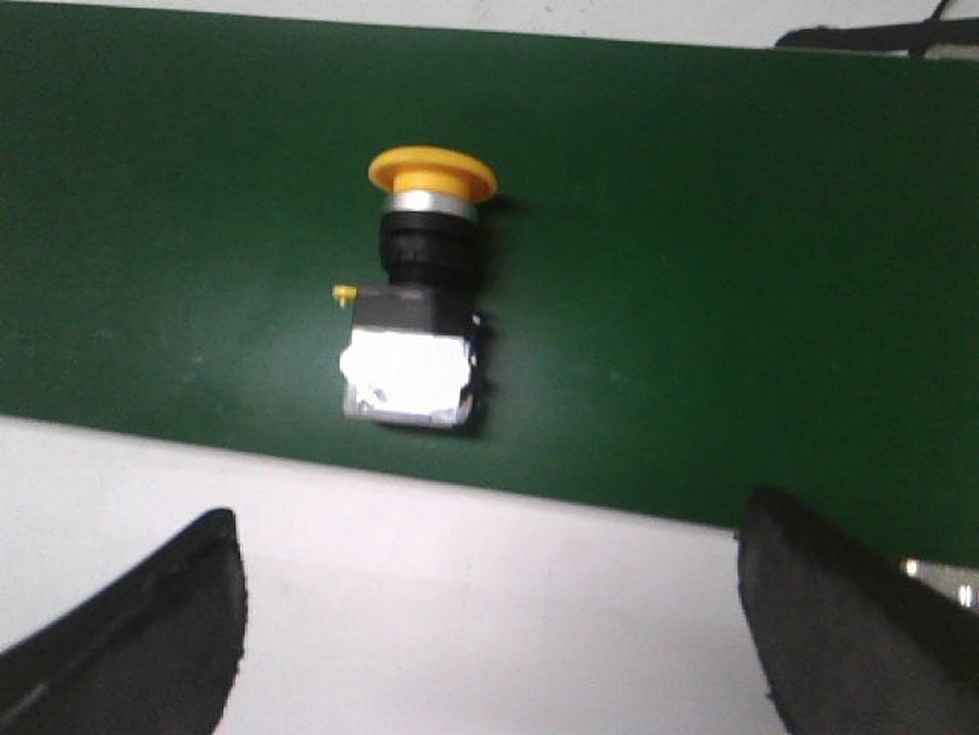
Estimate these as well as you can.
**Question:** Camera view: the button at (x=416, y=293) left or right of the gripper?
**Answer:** left

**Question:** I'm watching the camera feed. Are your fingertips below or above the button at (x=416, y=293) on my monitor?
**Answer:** below

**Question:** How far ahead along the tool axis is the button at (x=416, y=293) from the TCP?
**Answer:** 4.1 inches

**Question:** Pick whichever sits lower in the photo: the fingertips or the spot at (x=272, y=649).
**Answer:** the spot at (x=272, y=649)

